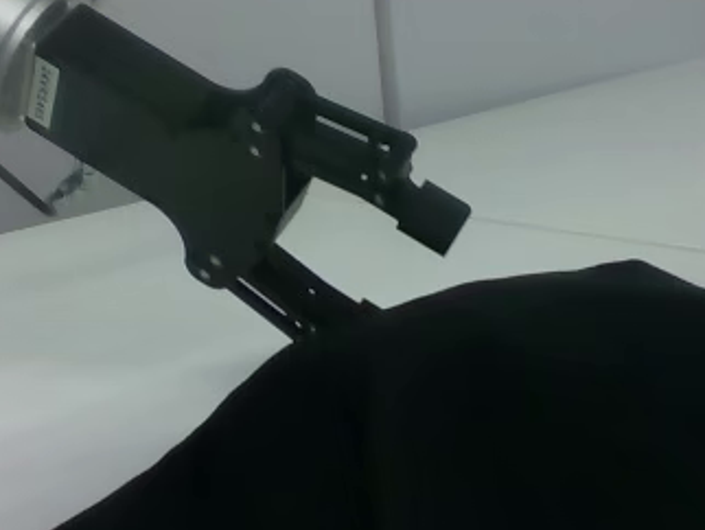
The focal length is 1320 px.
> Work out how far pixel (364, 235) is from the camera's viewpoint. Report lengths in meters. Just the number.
0.739
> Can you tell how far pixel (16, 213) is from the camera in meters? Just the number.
1.004
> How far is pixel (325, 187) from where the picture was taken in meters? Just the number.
0.882
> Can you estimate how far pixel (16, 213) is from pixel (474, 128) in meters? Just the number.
0.360
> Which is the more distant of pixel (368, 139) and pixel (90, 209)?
pixel (90, 209)
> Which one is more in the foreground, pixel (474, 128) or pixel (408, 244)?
pixel (408, 244)
